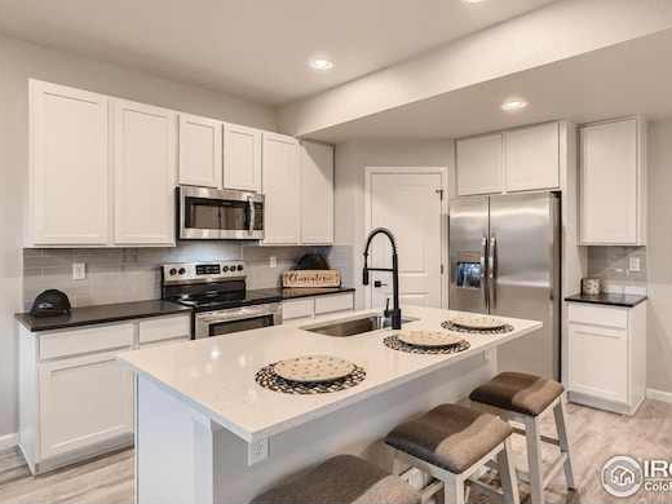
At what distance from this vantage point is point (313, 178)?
13.8ft

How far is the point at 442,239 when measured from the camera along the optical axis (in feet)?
13.6

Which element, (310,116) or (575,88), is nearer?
(575,88)

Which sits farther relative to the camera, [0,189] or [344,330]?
[0,189]

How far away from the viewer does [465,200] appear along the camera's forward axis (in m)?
3.88

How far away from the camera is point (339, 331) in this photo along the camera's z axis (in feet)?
7.47

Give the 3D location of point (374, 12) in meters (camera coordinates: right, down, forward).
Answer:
(0.22, -1.35, 2.45)

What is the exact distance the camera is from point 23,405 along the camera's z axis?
2.72 meters

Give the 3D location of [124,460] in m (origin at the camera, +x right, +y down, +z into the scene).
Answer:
(-1.25, 1.24, 2.64)

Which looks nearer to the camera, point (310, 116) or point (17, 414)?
point (17, 414)

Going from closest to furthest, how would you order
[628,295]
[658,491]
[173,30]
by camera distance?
[658,491]
[173,30]
[628,295]

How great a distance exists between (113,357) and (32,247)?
831 mm

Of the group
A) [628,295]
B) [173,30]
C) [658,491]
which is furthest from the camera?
[628,295]

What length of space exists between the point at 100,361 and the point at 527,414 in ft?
7.73

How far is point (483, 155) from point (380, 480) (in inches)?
129

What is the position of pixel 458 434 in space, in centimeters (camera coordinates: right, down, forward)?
(45, 68, 161)

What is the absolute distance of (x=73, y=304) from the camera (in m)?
3.04

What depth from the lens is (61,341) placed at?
2.50 m

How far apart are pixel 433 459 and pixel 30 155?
2.73 metres

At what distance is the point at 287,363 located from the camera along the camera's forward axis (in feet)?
4.92

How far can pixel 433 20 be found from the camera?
8.21 feet

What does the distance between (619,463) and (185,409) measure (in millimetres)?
2486

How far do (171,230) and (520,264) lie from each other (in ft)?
9.00
